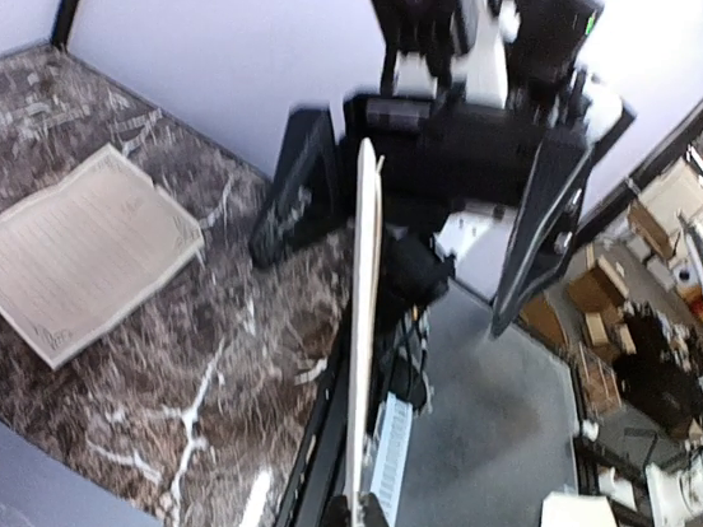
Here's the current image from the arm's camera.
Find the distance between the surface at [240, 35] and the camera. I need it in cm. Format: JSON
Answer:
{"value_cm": 62.3}
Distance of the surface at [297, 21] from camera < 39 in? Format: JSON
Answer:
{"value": true}
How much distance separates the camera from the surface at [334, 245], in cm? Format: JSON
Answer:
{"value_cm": 67.2}
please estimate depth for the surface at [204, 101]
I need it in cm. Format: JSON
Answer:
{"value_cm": 69.3}
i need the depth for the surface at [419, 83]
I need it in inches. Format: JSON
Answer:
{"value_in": 7.6}
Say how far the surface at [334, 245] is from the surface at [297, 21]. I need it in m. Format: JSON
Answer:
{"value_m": 0.356}
